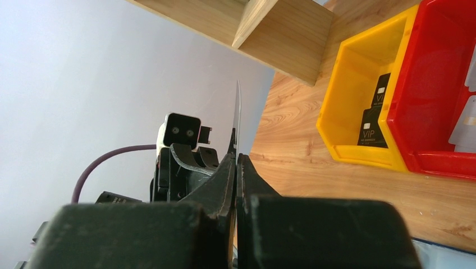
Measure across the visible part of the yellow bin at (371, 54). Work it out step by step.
True size ≈ 18.1 cm
Edges: (361, 163), (369, 29)
Size in the image = √((369 - 361)² + (163 - 29)²) = 134 px
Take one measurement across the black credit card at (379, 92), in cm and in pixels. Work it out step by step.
True size ≈ 5.2 cm
Edges: (376, 106), (385, 74)
Size in the image = √((385 - 376)² + (106 - 74)²) = 33 px
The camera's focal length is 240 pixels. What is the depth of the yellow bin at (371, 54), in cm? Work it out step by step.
Distance from the camera = focal length × true size / size in the image = 240 × 18.1 / 134 = 32.4 cm
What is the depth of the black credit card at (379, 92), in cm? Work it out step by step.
Distance from the camera = focal length × true size / size in the image = 240 × 5.2 / 33 = 37.8 cm
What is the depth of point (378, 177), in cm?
32.3
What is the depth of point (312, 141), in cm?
49.2
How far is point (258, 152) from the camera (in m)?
0.733
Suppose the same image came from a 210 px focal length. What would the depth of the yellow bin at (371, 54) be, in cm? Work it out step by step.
Distance from the camera = focal length × true size / size in the image = 210 × 18.1 / 134 = 28.4 cm
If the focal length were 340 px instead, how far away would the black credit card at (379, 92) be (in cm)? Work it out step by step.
Distance from the camera = focal length × true size / size in the image = 340 × 5.2 / 33 = 53.6 cm
